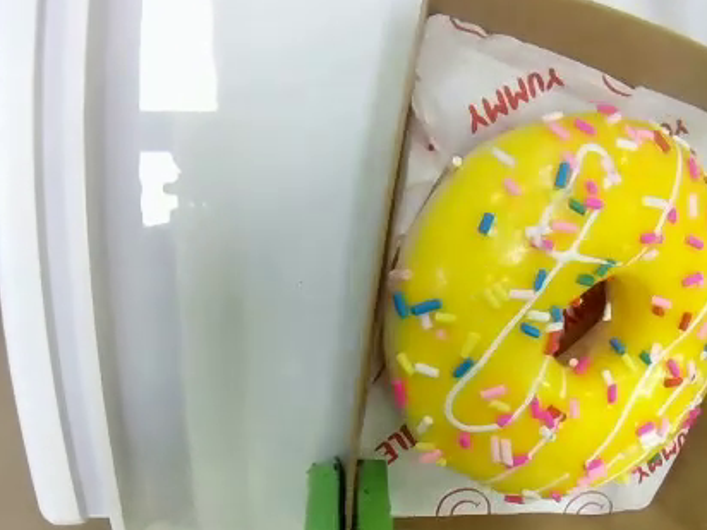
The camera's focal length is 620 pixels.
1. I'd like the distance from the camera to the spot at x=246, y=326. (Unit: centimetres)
14.2 centimetres
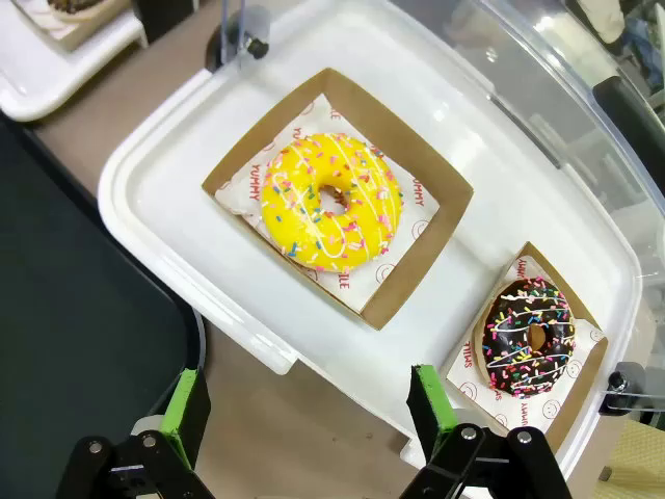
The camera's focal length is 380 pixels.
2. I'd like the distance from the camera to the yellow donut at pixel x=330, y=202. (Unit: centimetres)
25.1 centimetres
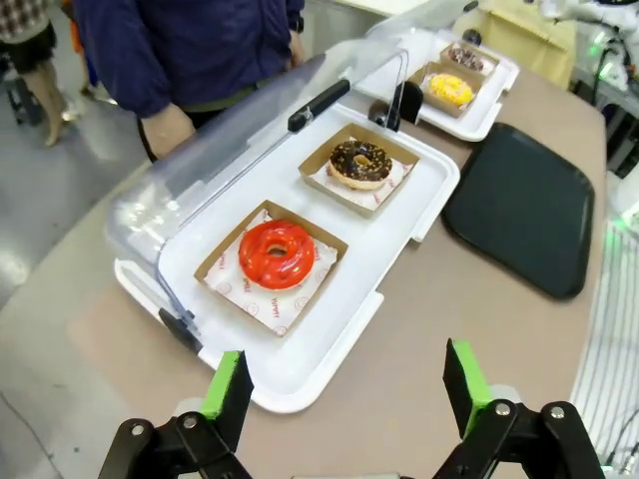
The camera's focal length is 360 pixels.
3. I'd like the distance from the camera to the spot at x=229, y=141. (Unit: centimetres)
31.3 centimetres
